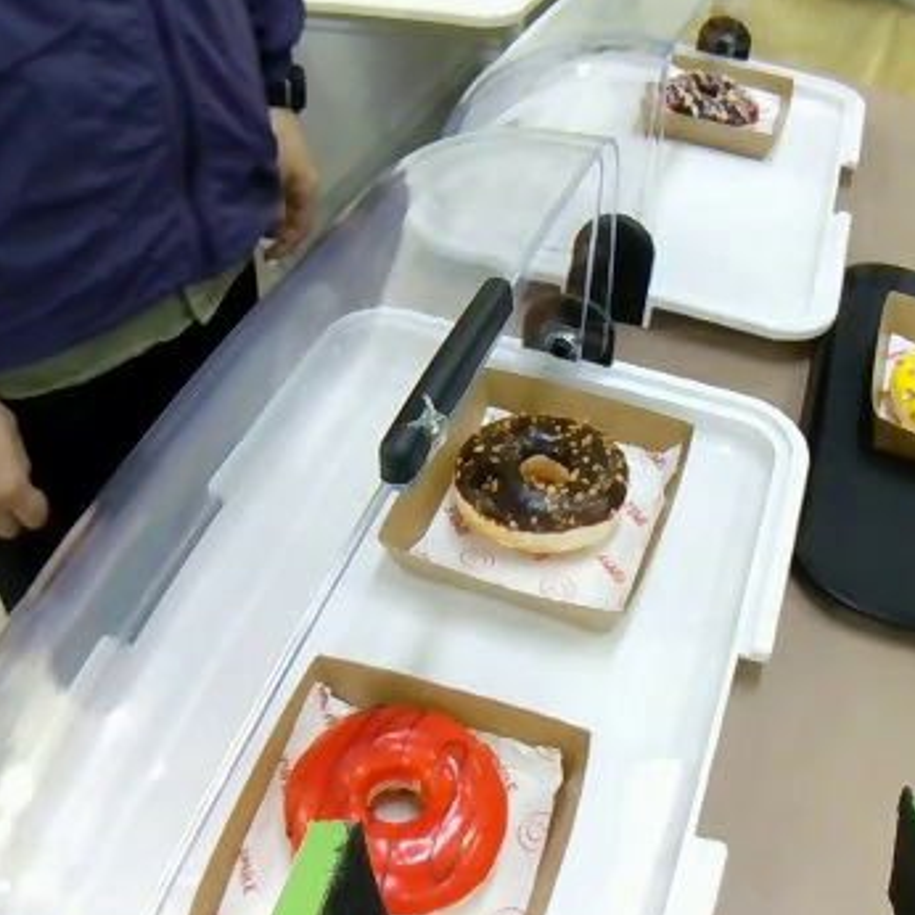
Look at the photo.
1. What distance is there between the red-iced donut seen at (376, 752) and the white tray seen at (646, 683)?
0.140 m
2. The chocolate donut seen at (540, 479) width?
0.092 m
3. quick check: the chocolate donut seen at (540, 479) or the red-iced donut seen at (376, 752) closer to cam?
the red-iced donut
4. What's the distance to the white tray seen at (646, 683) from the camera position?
0.460 m
